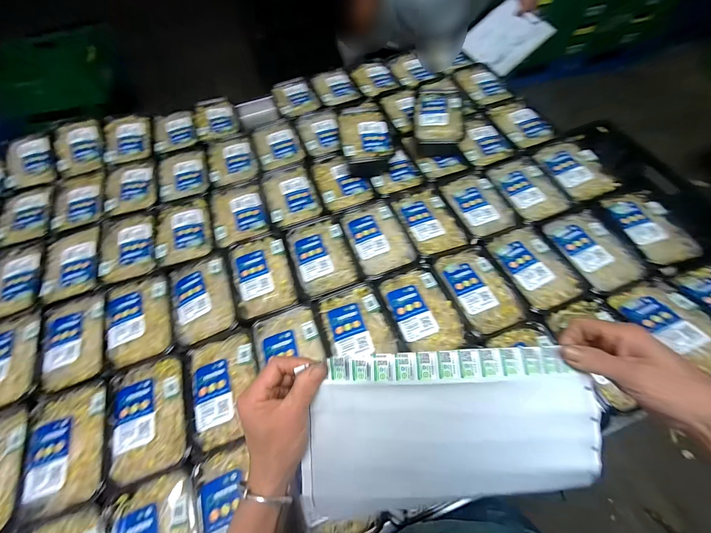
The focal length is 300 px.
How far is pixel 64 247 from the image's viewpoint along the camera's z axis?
655 mm

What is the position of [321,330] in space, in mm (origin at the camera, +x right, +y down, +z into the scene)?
(-60, 114, 545)

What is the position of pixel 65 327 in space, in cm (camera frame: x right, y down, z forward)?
(-54.1, 11.3, 56.6)

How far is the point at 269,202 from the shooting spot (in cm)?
68.8

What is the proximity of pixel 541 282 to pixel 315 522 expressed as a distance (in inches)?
20.72

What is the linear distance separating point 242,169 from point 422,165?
1.450 ft

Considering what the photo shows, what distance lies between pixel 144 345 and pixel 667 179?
1475 millimetres

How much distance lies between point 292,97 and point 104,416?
2.764 feet

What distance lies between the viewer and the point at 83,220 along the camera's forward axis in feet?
2.254

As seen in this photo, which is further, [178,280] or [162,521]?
[178,280]

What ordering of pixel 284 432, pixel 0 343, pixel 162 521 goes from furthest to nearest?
pixel 0 343, pixel 162 521, pixel 284 432

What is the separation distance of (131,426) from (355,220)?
525 mm

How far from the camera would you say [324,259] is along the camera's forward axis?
0.611 meters

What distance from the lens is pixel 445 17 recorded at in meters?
1.092

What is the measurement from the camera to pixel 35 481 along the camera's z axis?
445mm

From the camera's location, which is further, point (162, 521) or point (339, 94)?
point (339, 94)

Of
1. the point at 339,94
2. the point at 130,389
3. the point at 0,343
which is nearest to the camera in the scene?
the point at 130,389

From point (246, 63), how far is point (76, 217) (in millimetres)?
1460

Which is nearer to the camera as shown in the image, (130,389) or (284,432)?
(284,432)

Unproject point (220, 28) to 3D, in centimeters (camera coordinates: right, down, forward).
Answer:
(-70.2, -123.5, 157.8)

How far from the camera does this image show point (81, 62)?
1547 millimetres

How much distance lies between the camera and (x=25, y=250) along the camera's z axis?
66.4 centimetres

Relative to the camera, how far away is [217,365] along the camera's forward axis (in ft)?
1.690
